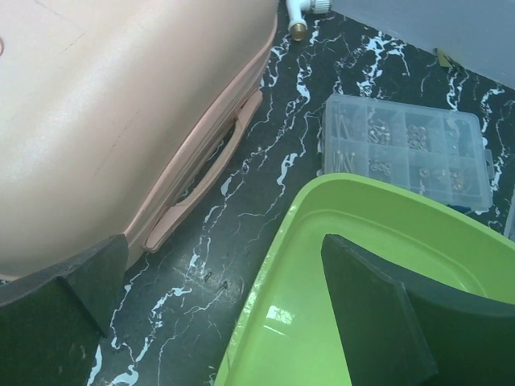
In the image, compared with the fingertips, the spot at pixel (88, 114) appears higher.
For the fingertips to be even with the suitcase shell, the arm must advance 72 millimetres.
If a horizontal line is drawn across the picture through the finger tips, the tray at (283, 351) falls below it.
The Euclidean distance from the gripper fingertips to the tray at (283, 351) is 280 millimetres.
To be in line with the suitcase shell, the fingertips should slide 100 millimetres left.
